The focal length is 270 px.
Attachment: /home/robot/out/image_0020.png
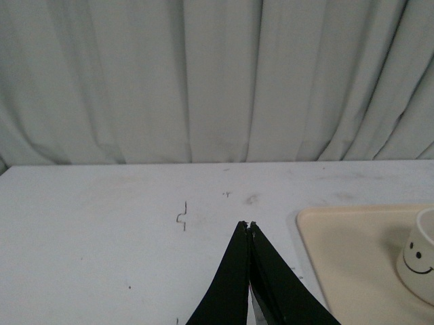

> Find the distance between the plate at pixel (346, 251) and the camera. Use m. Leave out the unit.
0.385
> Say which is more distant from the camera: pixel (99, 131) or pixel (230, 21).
pixel (99, 131)
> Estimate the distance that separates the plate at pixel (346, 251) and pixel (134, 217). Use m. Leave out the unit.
0.331
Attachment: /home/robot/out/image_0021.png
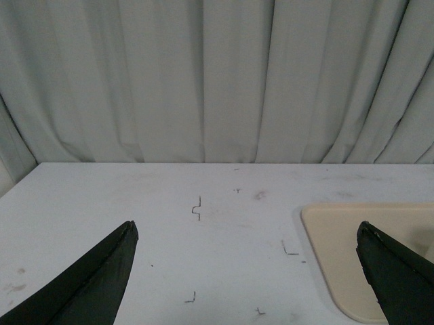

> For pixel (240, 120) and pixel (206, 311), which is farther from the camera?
pixel (240, 120)
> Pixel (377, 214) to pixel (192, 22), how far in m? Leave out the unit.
0.469
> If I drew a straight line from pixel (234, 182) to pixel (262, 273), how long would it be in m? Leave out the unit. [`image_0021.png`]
0.227
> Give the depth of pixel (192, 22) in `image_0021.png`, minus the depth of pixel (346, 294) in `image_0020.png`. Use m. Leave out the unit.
0.129
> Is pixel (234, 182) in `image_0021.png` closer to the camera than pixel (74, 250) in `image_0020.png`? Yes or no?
no
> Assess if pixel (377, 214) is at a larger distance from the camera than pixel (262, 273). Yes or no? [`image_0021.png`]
yes
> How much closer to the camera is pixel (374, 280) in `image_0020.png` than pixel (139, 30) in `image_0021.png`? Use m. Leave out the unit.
0.112
